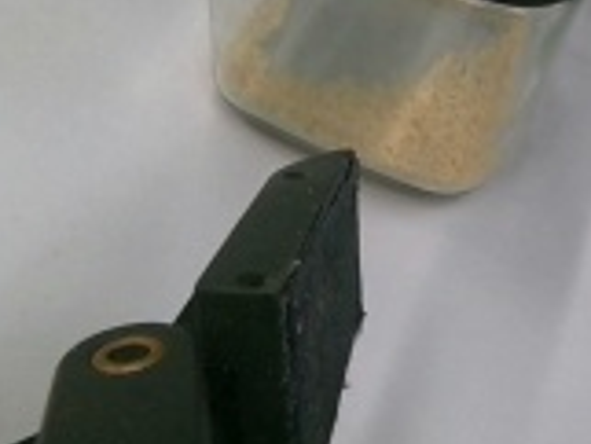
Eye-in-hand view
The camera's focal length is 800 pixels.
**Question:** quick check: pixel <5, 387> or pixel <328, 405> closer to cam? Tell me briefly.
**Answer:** Going with pixel <328, 405>.

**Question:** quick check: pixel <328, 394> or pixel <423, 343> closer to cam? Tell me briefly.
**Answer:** Going with pixel <328, 394>.

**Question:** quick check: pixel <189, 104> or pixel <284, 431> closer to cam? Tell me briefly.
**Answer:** Going with pixel <284, 431>.

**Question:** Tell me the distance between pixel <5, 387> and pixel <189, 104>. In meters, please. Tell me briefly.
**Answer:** Roughly 0.072 m in a straight line.

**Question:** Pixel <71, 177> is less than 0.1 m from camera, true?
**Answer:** no

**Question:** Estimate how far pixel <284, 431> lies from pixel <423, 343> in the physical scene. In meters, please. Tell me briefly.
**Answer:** My estimate is 0.098 m.

